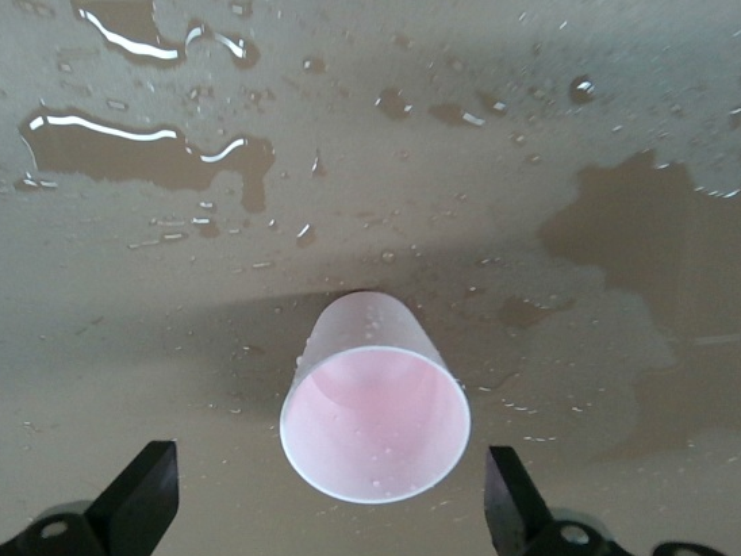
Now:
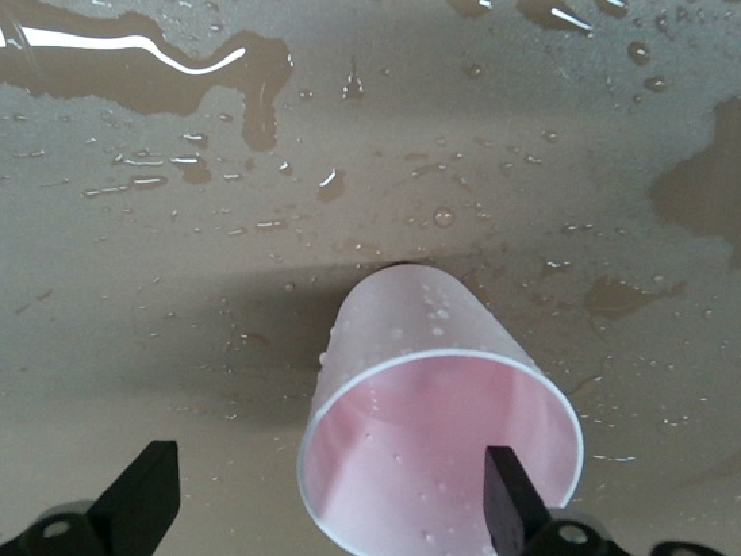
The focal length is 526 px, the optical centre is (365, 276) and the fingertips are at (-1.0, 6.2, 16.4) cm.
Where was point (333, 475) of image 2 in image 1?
[306, 440]
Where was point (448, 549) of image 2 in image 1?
[388, 489]
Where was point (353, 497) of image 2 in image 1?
[322, 455]
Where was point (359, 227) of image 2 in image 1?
[326, 265]
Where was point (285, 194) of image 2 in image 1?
[273, 243]
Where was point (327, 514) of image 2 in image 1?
[303, 466]
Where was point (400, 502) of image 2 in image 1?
[357, 460]
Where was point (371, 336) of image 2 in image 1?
[327, 341]
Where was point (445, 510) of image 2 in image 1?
[388, 465]
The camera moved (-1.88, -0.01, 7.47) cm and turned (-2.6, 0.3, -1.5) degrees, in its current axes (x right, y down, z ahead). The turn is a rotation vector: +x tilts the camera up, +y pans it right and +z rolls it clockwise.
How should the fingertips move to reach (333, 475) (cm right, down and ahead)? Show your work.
Match in image 1: (306, 440)
Lens distortion: small
With the camera's turn undone = (306, 440) rotated by (2.6, -0.3, 1.5) degrees = (300, 413)
Parallax in y = 413 - 475 = -62 px
Pixels from centre = 413 - 276 = 137 px
Depth = (focal length * move down - pixels from centre * move ahead) / parallax = (526 * (-0.01) - 137 * 7.47) / (-62) = (-5.26 - 1023.39) / (-62) = -1028.65 / (-62) = 16.6 cm
Right of the camera = (x - centre x) * depth / focal length = (333 - 365) * 16.6 / 526 = -1.0 cm
Down from the camera = (y - centre y) * depth / focal length = (475 - 276) * 16.6 / 526 = 6.3 cm
From the fingertips = (right, down, depth) - fingertips = (-1.0, 6.3, 16.6) - (-1.0, 6.2, 16.4) = (0.0, 0.1, 0.2) cm
Between the fingers? yes
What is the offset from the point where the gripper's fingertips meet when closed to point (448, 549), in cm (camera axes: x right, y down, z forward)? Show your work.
Match in image 1: (388, 489)
Lens distortion: small
With the camera's turn undone = (388, 489) rotated by (2.6, -0.3, 1.5) degrees = (380, 462)
Parallax in y = 462 - 549 = -87 px
Pixels from centre = 462 - 276 = 186 px
Depth = (focal length * move down - pixels from centre * move ahead) / parallax = (526 * (-0.01) - 186 * 7.47) / (-87) = (-5.26 - 1389.42) / (-87) = -1394.68 / (-87) = 16.0 cm
Right of the camera = (x - centre x) * depth / focal length = (448 - 365) * 16.0 / 526 = 2.5 cm
Down from the camera = (y - centre y) * depth / focal length = (549 - 276) * 16.0 / 526 = 8.3 cm
From the fingertips = (right, down, depth) - fingertips = (2.5, 8.3, 16.0) - (-1.0, 6.2, 16.4) = (3.5, 2.1, -0.4) cm
Between the fingers? no
